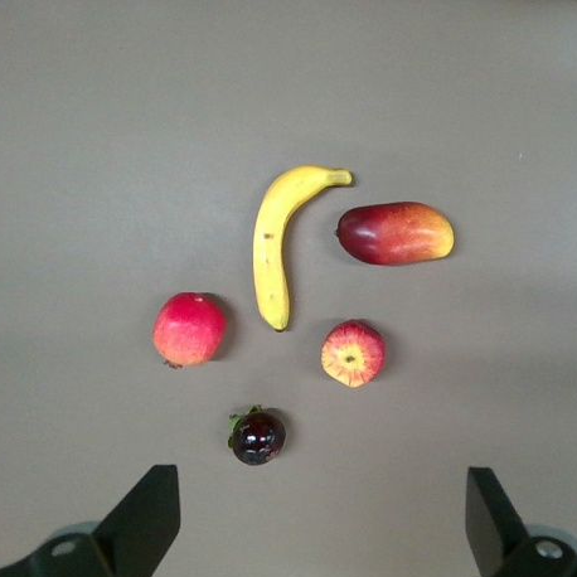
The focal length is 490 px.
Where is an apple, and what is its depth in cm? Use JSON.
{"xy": [353, 352], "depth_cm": 50.6}
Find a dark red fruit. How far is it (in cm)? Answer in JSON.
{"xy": [257, 434], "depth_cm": 54.0}
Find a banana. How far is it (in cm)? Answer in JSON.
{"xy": [300, 183], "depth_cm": 52.0}
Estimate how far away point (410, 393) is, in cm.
56.7
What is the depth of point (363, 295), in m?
0.56
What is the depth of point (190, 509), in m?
0.60
